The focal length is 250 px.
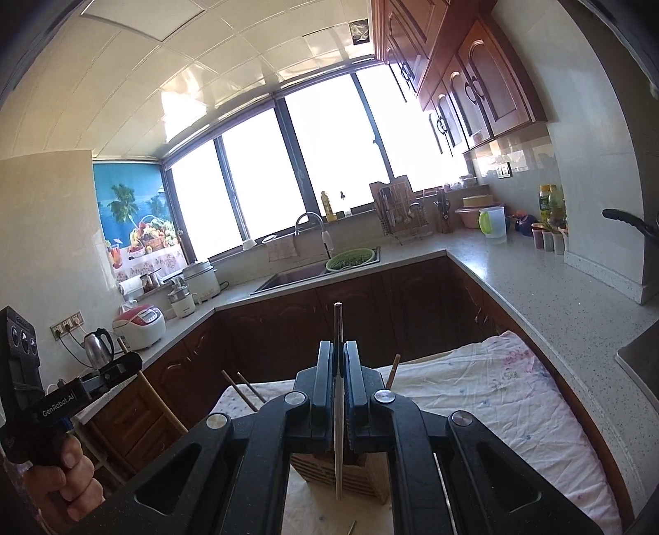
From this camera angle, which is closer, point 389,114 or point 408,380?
point 408,380

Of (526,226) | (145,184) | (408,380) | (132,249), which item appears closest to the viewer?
(408,380)

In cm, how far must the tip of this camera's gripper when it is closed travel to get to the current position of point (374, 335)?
130.3

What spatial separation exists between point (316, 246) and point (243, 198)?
84.0 cm

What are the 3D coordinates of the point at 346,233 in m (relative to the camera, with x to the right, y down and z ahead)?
(0.080, -0.348, 1.760)

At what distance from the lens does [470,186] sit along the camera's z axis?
5.044ft

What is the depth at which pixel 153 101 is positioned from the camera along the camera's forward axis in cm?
102.5

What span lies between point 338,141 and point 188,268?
5.043 feet

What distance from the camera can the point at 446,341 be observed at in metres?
1.327

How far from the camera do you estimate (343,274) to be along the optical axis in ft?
4.276

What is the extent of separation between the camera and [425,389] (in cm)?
44.8

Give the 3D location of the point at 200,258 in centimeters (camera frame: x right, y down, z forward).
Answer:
(-133.3, -23.9, 226.4)

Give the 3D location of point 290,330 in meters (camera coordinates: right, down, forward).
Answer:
(-0.259, 0.279, 1.458)

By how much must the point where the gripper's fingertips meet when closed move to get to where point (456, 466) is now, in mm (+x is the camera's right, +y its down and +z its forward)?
(32, 13, -79)

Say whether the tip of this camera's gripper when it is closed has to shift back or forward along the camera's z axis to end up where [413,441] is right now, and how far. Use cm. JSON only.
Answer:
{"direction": "back", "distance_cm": 7.3}

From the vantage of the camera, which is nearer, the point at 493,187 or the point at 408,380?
the point at 408,380

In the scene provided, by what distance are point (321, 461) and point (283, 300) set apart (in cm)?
119.1

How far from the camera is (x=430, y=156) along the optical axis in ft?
5.440

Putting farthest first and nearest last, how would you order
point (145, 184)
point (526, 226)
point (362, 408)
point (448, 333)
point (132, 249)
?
point (145, 184)
point (132, 249)
point (448, 333)
point (526, 226)
point (362, 408)

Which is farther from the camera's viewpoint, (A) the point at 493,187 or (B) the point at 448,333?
(A) the point at 493,187

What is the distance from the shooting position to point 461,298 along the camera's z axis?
108.0 cm

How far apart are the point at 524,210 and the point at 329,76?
1.732 m

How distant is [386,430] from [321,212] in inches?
74.88

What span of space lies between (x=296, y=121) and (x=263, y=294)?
1.419 metres

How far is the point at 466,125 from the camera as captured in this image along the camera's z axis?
3.010 ft

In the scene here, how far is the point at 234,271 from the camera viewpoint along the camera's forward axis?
2.031m

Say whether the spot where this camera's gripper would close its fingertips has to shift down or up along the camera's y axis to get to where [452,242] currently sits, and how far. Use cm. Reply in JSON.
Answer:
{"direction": "up", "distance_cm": 24.9}
